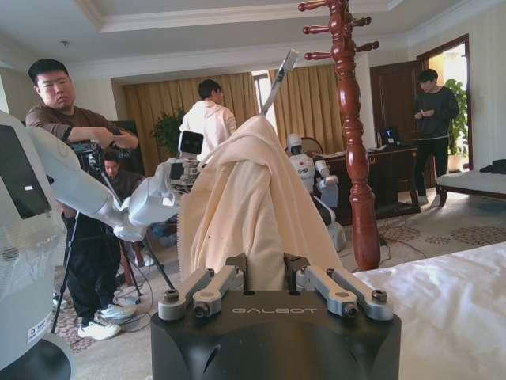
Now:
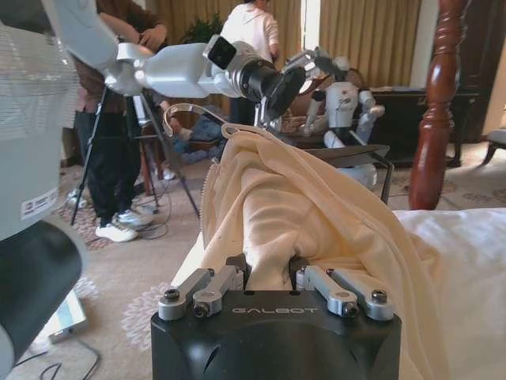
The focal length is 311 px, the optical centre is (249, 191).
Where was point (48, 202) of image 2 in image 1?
[46, 324]
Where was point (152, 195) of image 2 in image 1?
[134, 285]
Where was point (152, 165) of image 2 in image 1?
[131, 255]
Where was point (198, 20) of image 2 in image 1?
[165, 115]
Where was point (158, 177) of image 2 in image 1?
[138, 265]
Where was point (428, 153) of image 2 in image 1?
[361, 221]
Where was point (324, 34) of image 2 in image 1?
[279, 112]
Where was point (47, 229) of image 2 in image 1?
[43, 345]
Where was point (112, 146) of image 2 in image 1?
[91, 245]
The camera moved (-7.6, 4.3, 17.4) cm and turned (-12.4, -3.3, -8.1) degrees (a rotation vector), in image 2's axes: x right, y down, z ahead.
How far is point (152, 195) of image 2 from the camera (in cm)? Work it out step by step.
Match in image 1: (134, 285)
Lens distortion: small
Corrected for the turn = (134, 285) rotated by (12.4, 3.3, 8.1) degrees = (151, 199)
Disparity in y = 199 − 195 = 4 px, too small to triangulate
Depth by eye ≈ 270.2 cm
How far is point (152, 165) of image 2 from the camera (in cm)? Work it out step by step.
Match in image 1: (131, 255)
Lens distortion: small
Corrected for the turn = (131, 255) rotated by (12.4, 3.3, 8.1) degrees = (150, 171)
Disparity in y = 171 − 165 = 6 px, too small to triangulate
Depth by eye ≈ 308.8 cm
